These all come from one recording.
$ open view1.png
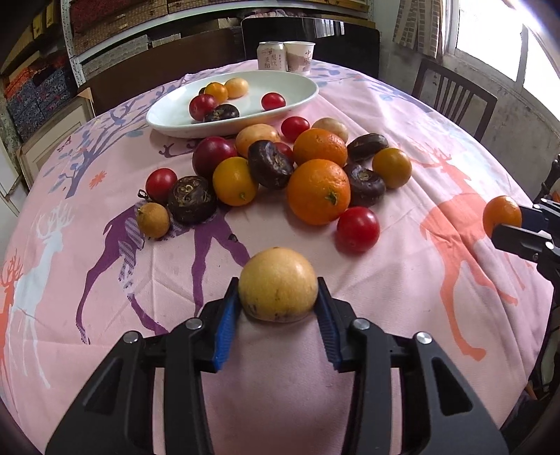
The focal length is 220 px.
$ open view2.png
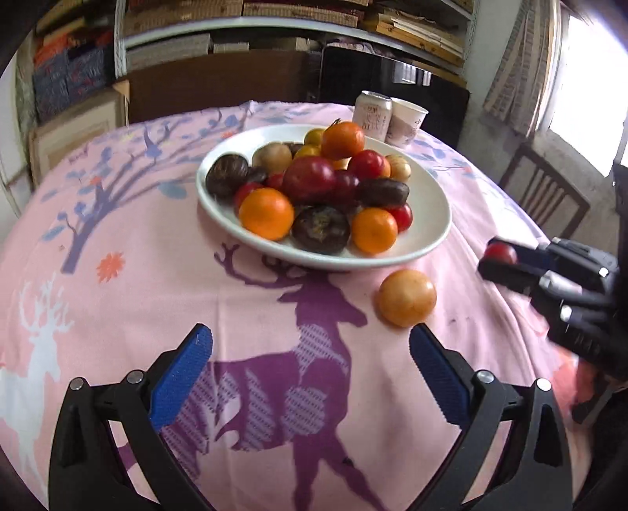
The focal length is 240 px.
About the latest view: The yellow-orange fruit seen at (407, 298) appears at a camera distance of 0.146 m.
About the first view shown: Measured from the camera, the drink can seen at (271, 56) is 0.353 m away.
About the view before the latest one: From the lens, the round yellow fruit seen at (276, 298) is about 0.094 m away.
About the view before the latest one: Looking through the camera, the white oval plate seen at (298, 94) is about 0.288 m away.
